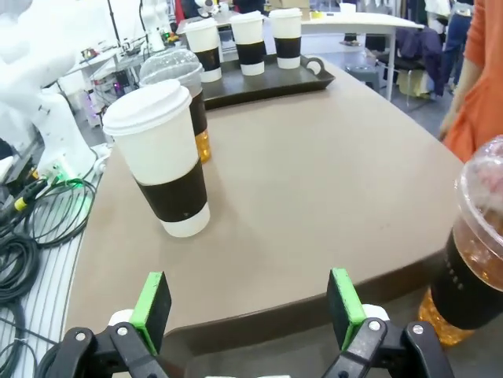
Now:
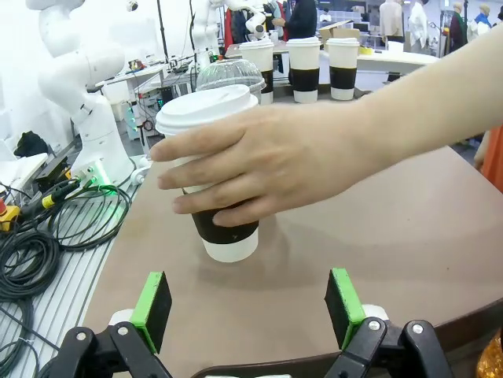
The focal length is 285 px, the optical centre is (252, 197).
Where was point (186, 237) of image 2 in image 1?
[147, 219]
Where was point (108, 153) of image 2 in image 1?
[70, 147]
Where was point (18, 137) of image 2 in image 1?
out of view
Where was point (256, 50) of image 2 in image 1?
[200, 31]
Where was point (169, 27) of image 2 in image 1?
[118, 11]
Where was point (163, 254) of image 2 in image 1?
[129, 237]
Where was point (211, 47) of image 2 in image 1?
[162, 25]
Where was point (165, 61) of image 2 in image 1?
[117, 45]
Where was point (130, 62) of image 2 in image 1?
[83, 51]
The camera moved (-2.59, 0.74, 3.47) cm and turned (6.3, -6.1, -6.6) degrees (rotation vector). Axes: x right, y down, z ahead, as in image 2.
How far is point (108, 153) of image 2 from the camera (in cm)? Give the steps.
In image 1: (70, 147)
Lens distortion: too large to triangulate
Depth by eye ~ 70.2 cm
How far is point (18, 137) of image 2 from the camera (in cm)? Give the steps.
In image 1: out of view, so can't triangulate
Depth by eye ~ 223.6 cm
